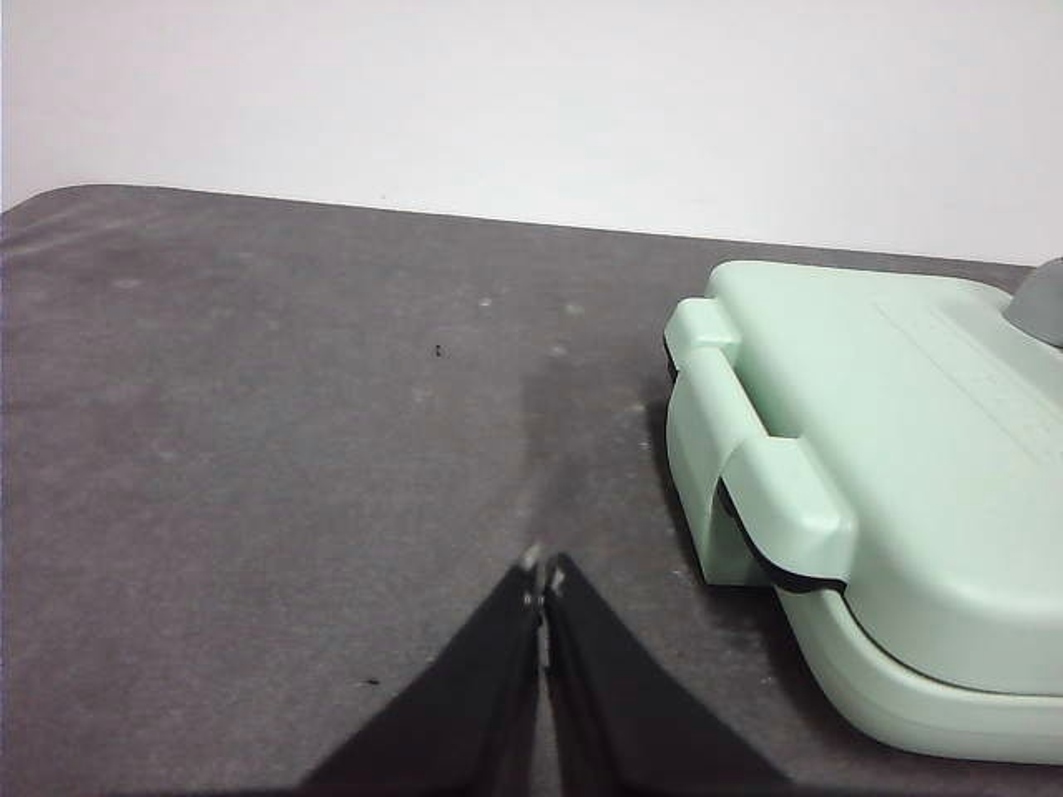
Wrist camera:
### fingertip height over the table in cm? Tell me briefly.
The tool tip's height over the table is 12.8 centimetres.

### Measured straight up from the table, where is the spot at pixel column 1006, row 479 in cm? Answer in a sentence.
Measured up from the table, the spot at pixel column 1006, row 479 is at 8.9 centimetres.

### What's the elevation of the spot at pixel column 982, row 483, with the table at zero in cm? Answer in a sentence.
The spot at pixel column 982, row 483 is 8.9 centimetres above the table.

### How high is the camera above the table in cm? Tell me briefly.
The lens's height over the table is 21.5 centimetres.

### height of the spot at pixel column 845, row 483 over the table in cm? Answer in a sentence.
Measured up from the table, the spot at pixel column 845, row 483 is at 8.3 centimetres.

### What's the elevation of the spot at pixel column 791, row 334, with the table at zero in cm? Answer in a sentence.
Relative to the table, the height of the spot at pixel column 791, row 334 is 8.8 centimetres.

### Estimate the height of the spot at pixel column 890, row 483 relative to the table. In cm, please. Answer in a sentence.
Relative to the table, the height of the spot at pixel column 890, row 483 is 8.8 centimetres.

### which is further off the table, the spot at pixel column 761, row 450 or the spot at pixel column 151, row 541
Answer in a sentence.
The one that's higher is the spot at pixel column 761, row 450.

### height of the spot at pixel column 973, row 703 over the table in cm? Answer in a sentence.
The spot at pixel column 973, row 703 is 5.3 centimetres above the table.

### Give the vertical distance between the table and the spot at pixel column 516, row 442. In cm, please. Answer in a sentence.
Measured up from the table, the spot at pixel column 516, row 442 is at 0.0 centimetres.

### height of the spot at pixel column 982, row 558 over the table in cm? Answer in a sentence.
The spot at pixel column 982, row 558 is 8.7 centimetres above the table.

